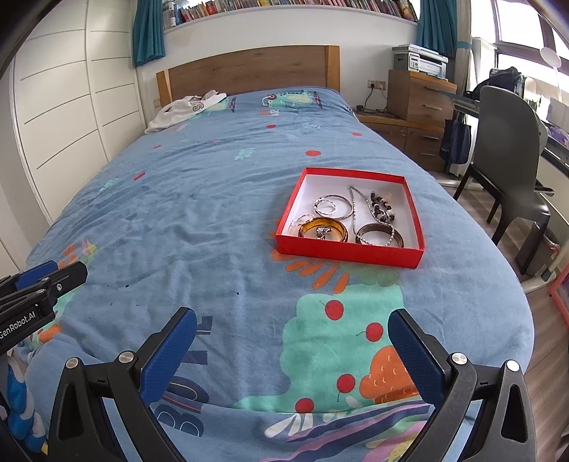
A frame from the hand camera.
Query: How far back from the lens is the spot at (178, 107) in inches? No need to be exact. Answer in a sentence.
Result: Judging by eye, the spot at (178, 107) is 52 inches from the camera.
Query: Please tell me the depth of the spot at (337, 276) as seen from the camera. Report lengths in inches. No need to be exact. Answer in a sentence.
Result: The spot at (337, 276) sits 11 inches from the camera.
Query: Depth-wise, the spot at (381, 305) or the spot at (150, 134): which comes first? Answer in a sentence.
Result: Of the spot at (381, 305) and the spot at (150, 134), the shallower in depth is the spot at (381, 305).
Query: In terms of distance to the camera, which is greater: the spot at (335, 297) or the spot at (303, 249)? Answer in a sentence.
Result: Given the spot at (335, 297) and the spot at (303, 249), the farther one from the lens is the spot at (303, 249).
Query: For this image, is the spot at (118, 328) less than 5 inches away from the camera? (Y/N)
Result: N
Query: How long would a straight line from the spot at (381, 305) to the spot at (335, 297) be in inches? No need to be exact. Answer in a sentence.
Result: Going straight from the spot at (381, 305) to the spot at (335, 297) covers 2 inches.
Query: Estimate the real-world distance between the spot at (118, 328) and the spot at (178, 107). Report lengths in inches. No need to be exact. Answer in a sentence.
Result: Taking depth into account, the spot at (118, 328) and the spot at (178, 107) are 63 inches apart.
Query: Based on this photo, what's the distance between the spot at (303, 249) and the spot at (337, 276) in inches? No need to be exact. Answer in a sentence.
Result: Between the spot at (303, 249) and the spot at (337, 276), the distance is 2 inches.
